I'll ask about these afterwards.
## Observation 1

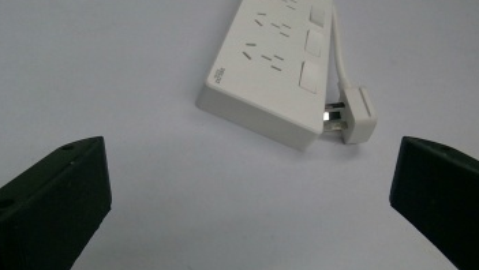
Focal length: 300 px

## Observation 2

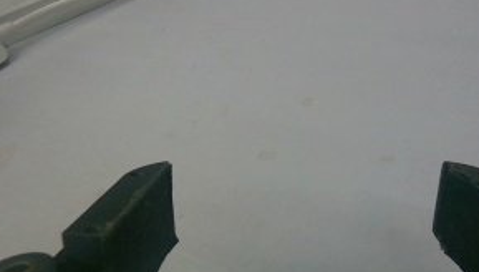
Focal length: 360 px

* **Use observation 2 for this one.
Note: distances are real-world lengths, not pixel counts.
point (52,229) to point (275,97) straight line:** 136 millimeters.
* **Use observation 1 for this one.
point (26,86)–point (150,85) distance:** 73 millimeters.
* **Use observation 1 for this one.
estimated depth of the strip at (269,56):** 226 millimeters.
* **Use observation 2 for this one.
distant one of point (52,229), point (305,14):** Point (305,14).
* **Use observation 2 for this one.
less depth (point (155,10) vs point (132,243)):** Point (132,243).
